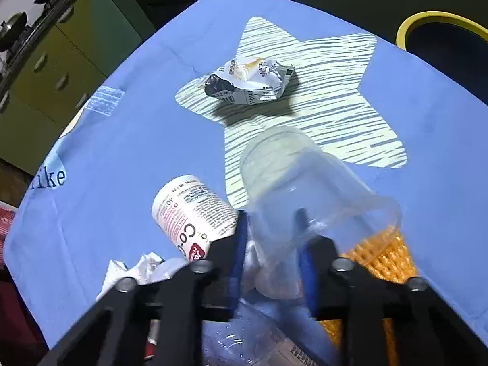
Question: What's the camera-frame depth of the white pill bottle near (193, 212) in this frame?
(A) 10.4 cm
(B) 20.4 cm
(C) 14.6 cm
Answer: (C)

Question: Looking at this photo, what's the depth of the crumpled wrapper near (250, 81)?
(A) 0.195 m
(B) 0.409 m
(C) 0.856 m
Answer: (A)

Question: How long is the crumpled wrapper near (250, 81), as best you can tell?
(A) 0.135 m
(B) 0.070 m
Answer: (B)

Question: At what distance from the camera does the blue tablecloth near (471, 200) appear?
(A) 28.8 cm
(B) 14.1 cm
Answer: (B)

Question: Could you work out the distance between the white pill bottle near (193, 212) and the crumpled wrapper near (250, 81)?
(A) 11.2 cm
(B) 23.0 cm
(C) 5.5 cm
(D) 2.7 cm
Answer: (A)

